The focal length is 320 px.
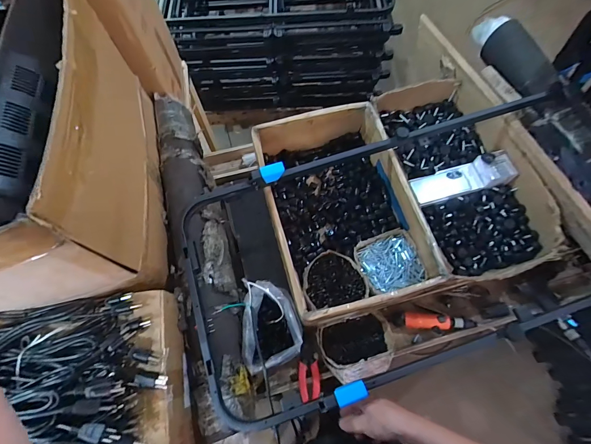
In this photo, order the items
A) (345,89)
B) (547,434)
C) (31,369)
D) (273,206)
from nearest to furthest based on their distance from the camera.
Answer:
(31,369), (273,206), (547,434), (345,89)

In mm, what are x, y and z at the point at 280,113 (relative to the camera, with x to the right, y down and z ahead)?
(-87, -622, 1833)

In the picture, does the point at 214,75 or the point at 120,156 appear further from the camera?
the point at 214,75

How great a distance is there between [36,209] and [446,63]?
1.129 meters

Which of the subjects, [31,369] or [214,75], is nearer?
[31,369]

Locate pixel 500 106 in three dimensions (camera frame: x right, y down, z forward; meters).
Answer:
(0.647, -0.364, 1.003)

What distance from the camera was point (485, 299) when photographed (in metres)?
0.881

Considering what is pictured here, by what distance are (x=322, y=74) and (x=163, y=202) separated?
1207mm

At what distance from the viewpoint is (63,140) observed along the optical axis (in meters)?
0.440

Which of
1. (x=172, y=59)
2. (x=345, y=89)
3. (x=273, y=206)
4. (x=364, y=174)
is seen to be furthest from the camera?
(x=345, y=89)

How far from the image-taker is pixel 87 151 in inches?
19.27

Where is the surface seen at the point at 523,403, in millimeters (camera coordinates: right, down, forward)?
(939, 747, 1311)

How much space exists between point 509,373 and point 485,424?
28.1 centimetres

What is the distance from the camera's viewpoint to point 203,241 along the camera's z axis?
71.6cm

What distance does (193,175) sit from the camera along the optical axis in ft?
2.609

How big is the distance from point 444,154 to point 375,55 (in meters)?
0.781

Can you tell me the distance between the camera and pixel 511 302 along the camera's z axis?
0.865 meters

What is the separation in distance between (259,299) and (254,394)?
215mm

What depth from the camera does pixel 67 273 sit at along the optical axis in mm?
500

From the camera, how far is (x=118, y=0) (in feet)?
2.300

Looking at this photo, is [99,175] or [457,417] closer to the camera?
[99,175]

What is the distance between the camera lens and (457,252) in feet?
2.843

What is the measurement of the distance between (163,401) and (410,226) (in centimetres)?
66.5
